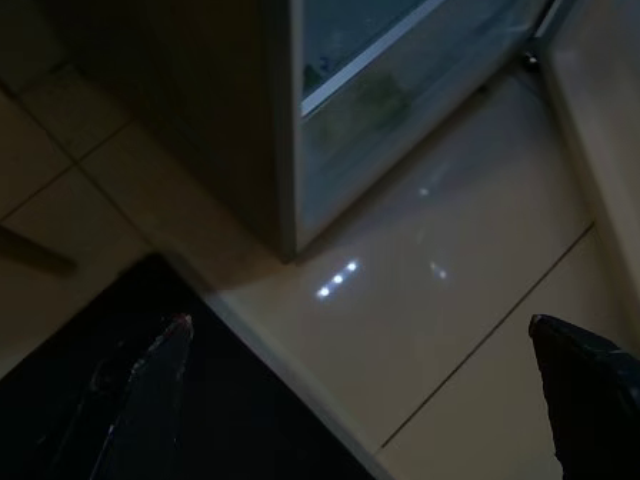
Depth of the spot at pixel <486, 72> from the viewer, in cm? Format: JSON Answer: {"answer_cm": 77}
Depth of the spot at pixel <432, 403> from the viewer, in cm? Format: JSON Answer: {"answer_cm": 66}
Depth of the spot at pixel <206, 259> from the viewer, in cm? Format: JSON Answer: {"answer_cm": 71}
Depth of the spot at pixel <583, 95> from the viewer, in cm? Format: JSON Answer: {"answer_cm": 75}
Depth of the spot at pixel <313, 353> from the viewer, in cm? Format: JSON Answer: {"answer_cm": 67}
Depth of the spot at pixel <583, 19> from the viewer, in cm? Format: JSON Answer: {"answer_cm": 70}
